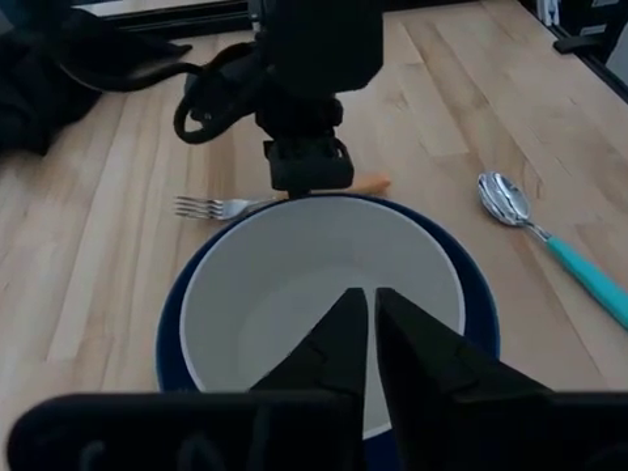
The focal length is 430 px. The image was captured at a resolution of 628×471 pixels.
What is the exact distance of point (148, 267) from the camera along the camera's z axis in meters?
0.34

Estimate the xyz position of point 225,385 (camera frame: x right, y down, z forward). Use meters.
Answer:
(-0.050, 0.086, 0.244)

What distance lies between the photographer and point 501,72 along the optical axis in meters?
0.52

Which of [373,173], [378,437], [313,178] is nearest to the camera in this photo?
[378,437]

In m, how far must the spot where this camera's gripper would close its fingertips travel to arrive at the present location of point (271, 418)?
0.08

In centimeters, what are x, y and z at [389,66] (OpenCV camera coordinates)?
(9.9, -22.2, 55.1)

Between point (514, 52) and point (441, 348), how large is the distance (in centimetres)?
59.6

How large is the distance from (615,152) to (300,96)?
34.2 centimetres

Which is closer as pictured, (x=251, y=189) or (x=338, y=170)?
(x=338, y=170)

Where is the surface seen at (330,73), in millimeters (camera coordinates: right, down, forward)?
(9, -85, 222)

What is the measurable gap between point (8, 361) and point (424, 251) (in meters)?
0.29

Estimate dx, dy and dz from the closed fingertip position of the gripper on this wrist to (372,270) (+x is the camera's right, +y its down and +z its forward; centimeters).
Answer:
(2.8, 0.5, 20.4)

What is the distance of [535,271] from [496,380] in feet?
0.94

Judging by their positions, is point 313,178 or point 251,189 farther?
point 251,189

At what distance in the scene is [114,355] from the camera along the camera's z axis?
0.29m

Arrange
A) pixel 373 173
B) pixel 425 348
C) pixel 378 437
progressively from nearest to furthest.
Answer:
pixel 425 348 < pixel 378 437 < pixel 373 173

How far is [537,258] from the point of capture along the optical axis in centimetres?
31.8

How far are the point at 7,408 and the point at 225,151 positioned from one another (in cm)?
29.3

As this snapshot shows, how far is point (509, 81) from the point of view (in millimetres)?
500

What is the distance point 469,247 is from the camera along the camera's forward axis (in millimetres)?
331

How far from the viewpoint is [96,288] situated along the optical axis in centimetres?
33.3

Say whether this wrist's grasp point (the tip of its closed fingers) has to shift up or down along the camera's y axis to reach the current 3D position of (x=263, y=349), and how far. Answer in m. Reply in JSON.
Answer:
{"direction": "down", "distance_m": 0.056}

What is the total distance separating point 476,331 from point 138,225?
295 millimetres

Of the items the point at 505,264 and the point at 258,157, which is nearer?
the point at 505,264

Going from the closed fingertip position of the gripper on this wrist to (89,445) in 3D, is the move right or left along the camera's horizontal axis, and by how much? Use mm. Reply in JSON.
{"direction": "left", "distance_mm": 34}

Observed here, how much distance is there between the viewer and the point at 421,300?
262 mm

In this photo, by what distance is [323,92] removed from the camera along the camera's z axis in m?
0.23
